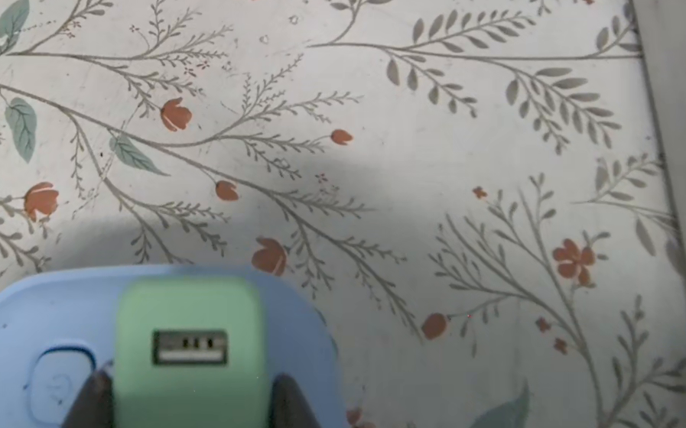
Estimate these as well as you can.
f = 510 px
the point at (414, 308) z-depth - 17.9 cm
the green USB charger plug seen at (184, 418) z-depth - 8.5 cm
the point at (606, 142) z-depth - 21.1 cm
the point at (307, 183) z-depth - 17.9 cm
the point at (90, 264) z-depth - 15.4 cm
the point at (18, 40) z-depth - 16.2 cm
